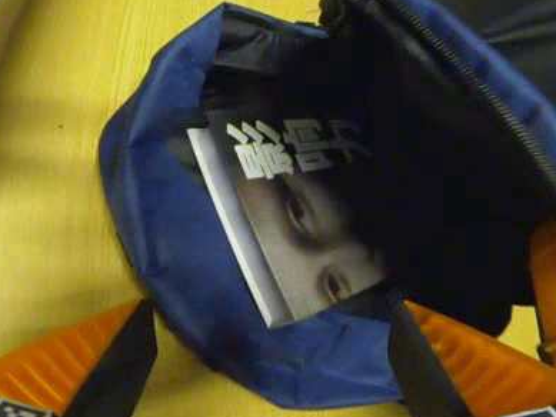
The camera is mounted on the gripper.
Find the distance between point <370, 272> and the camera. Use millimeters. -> About 336 millimeters.
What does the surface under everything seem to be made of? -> Light-coloured wood
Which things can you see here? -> I can see an open blue bag with a dark inside, a book with a face on its cover, a yellowish wooden surface, and orange and black gripper fingers.
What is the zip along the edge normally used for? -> It is used to open and close the bag.
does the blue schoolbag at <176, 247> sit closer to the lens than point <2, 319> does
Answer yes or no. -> No
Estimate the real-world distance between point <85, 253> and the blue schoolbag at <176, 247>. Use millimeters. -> 55 millimeters
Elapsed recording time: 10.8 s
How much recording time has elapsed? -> The elapsed recording time is 10.8 seconds.
